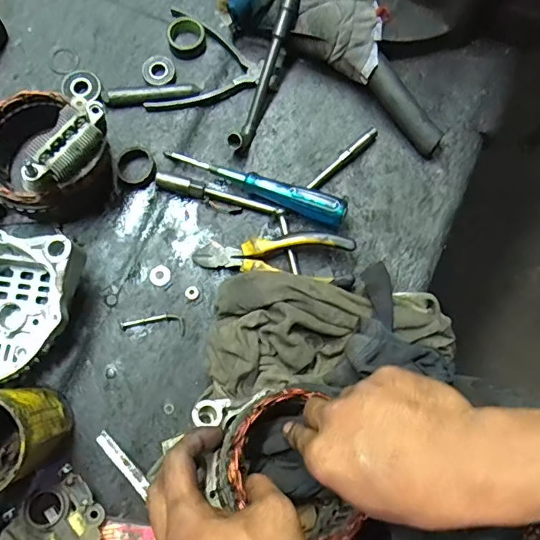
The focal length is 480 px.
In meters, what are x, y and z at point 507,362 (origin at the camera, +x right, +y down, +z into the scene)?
(0.720, 0.279, 1.446)

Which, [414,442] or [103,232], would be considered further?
[103,232]

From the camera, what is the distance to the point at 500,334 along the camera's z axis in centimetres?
145.9

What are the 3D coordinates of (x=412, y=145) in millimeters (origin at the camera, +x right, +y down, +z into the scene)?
(152, -134, 511)

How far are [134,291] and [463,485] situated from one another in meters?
0.344

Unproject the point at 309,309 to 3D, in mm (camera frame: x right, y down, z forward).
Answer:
(36, 36, 435)

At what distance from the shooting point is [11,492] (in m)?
0.427

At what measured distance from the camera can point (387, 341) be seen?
409 millimetres

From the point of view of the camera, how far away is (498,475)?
0.776 ft

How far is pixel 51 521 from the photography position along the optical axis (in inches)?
16.20

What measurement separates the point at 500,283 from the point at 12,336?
139.4 cm

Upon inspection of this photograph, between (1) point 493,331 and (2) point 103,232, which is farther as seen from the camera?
(1) point 493,331

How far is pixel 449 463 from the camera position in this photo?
0.247m

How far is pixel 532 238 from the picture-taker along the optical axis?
1.427 metres

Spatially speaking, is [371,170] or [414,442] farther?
[371,170]

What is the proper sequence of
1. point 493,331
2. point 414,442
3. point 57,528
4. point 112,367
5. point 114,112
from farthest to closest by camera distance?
1. point 493,331
2. point 114,112
3. point 112,367
4. point 57,528
5. point 414,442

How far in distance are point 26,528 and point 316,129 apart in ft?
1.535

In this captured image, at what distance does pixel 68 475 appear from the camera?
1.401 ft

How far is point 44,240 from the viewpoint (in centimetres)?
40.4

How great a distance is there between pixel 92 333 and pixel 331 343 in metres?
0.234

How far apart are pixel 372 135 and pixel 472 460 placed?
354mm

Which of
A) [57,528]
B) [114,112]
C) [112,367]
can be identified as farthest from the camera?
[114,112]

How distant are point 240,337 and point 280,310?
43 millimetres
